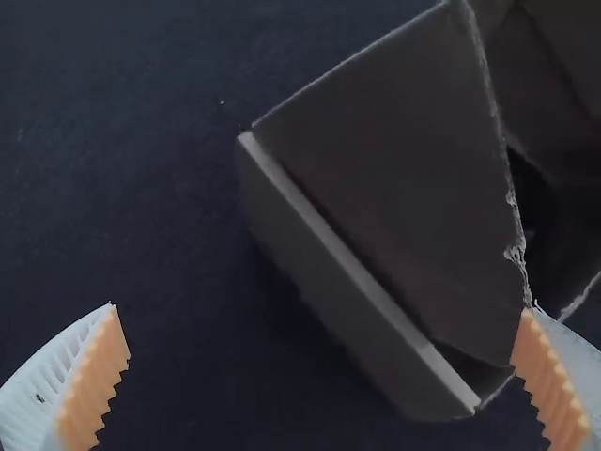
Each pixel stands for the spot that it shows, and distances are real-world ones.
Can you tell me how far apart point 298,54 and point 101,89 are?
5.05 inches

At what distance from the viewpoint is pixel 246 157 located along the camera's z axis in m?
0.192

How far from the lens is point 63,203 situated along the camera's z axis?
0.864 feet

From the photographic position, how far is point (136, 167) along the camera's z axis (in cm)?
27.5

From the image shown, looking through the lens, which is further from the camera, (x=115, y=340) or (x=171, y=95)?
(x=171, y=95)

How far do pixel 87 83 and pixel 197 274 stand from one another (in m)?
0.152

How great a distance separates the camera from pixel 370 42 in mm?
317

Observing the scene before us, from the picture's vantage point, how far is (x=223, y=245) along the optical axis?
26.5 cm

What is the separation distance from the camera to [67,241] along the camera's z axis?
0.842ft

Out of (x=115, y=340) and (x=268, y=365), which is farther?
(x=268, y=365)

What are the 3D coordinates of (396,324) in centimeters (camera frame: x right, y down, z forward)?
(2.4, 2.9, 16.5)

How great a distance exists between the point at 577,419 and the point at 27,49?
38.6cm

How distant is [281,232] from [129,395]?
0.383ft

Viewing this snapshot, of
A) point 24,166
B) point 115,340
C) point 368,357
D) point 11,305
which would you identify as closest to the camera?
point 115,340

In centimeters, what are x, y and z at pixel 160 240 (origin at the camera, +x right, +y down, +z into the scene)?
(-8.6, 0.3, 26.3)

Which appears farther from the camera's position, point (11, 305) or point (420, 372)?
point (11, 305)

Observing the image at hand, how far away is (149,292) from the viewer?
253 mm

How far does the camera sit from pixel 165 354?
0.243 metres

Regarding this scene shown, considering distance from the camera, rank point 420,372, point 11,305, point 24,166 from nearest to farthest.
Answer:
point 420,372, point 11,305, point 24,166

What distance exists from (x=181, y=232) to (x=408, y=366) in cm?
14.5

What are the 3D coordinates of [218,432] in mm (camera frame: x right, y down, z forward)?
(-52, 97, 233)

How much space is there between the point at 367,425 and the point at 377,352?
6.1 cm

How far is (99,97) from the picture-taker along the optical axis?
0.288 meters
